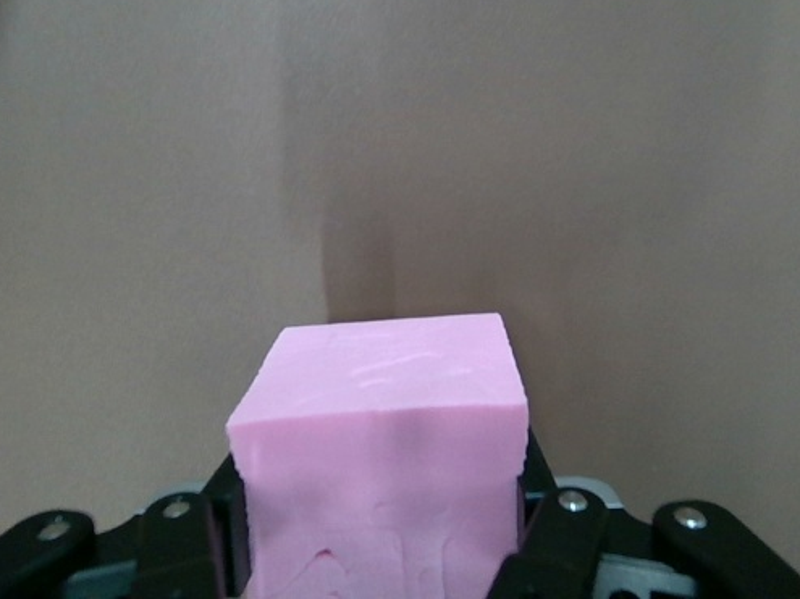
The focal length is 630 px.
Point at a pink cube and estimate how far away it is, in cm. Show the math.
Location: (375, 433)
Edges: (235, 456), (522, 456)
Size in pixels = 522 − 235 = 287 px
Actual size ≈ 5.6 cm
Depth = focal length × actual size ÷ size in pixels = 630 × 5.6 ÷ 287 = 12.3 cm
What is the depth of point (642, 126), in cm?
19.7
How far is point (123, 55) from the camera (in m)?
0.193
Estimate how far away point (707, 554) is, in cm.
9.6
